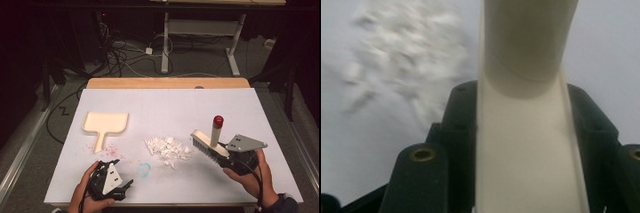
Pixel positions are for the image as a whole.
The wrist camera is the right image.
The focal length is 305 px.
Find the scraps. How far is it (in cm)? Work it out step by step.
Location: (405, 50)
Edges: (360, 43), (467, 64)
Apparent span = sqrt((467 - 360)**2 + (64 - 43)**2) = 109 px
Actual span ~ 9.1 cm
Distance = focal length * actual span / apparent span = 305 * 9.1 / 109 = 25.5 cm
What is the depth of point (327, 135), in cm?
20.5
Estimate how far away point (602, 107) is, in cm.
25.9
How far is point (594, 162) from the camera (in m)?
0.080
